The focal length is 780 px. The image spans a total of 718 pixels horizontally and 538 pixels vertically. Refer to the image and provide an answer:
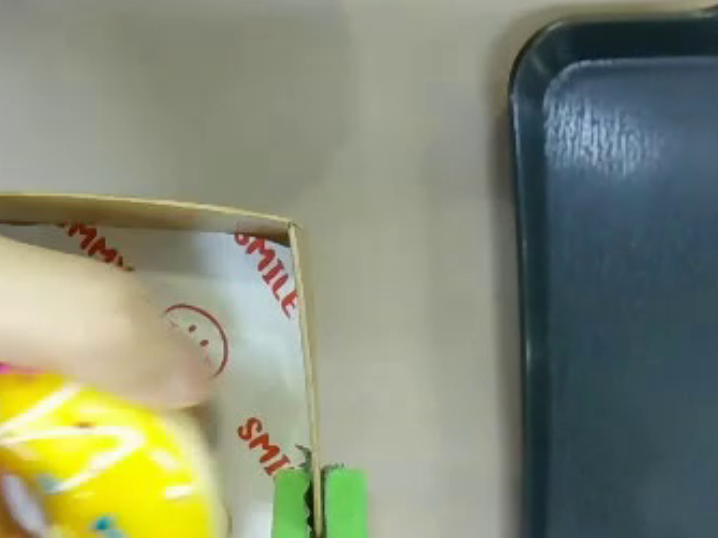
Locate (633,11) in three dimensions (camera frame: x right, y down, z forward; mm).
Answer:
(121, -113, 317)

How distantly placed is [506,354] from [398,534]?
0.381ft

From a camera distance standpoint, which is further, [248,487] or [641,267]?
[641,267]

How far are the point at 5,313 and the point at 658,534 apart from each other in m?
0.38

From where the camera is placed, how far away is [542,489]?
0.38 metres

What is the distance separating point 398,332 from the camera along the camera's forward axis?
363 millimetres

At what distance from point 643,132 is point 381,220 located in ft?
0.41

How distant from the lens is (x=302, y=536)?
125 millimetres

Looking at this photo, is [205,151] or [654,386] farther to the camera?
[654,386]

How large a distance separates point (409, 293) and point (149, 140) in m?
0.14

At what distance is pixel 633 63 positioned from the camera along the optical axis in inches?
12.64

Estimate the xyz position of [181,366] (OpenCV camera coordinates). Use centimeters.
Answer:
(-3.5, 1.9, 15.0)

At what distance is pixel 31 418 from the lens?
0.15 meters

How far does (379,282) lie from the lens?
35.6cm

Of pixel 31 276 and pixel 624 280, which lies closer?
pixel 31 276

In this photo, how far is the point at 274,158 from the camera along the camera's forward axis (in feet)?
1.11

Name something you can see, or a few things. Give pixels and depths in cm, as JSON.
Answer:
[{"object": "paper box", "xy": [263, 257], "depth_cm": 15.2}, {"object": "yellow sprinkled donut", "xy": [78, 493], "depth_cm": 15.8}]

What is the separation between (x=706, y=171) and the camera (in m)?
0.33
